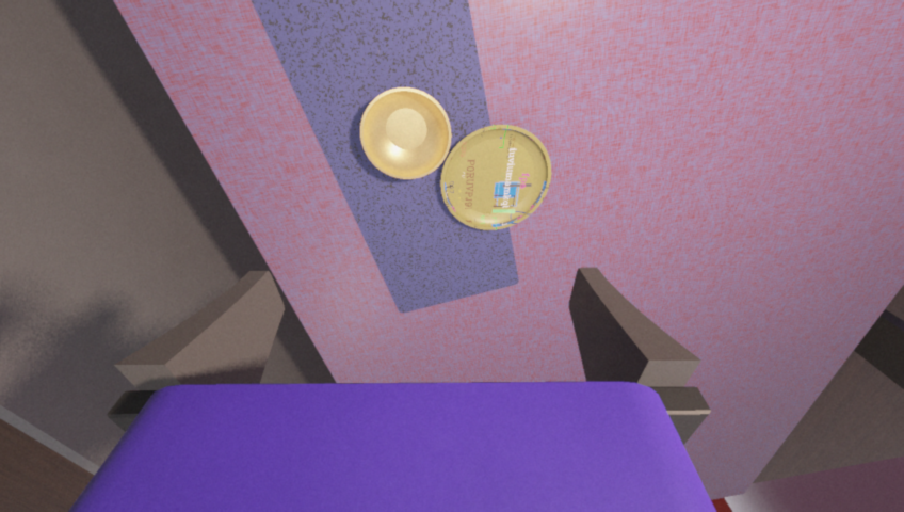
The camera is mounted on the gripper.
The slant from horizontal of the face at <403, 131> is 0 deg.
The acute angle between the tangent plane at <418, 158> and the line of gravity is 53 deg.
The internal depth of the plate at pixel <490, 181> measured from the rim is 12mm.
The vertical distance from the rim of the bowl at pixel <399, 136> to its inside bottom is 28mm.
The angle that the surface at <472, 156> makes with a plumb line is 90 deg.
